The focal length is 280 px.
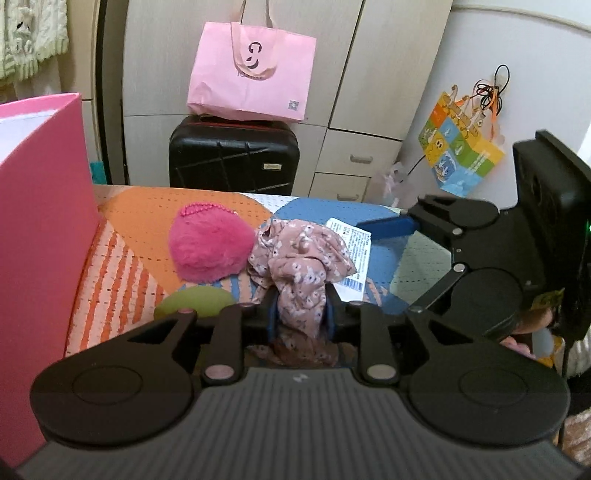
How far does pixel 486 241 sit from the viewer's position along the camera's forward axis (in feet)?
0.507

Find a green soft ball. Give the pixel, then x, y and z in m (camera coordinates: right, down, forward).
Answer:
[196,301], at (-0.050, 0.036, 0.126)

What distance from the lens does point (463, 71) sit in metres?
0.699

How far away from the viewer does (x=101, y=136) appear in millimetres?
542

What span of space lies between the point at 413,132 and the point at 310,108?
0.435 meters

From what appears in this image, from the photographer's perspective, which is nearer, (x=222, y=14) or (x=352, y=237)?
(x=352, y=237)

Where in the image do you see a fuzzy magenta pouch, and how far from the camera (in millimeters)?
[211,244], 166 millimeters

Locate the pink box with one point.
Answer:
[41, 207]

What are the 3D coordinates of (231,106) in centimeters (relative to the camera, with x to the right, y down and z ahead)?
(-17.0, -31.0, 64.2)

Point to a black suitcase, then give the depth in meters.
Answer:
(235, 159), 0.672 meters

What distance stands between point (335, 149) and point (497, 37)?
737mm

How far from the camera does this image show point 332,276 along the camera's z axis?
14.8 cm

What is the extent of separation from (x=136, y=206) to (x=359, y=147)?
928mm

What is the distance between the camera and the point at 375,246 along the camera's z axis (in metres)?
0.249

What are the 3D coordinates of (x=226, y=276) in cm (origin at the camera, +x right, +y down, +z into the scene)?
(-4.9, 3.3, 18.3)

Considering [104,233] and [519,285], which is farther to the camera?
[104,233]

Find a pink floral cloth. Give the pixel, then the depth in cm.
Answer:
(301,266), 13.0 cm

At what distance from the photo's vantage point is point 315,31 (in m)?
0.674

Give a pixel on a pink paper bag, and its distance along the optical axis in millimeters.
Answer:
[253, 74], 626 millimeters

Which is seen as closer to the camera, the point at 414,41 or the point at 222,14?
the point at 222,14

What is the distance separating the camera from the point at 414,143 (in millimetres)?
980

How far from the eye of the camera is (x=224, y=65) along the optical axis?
1.970ft

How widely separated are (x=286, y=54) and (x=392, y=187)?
63.5 cm
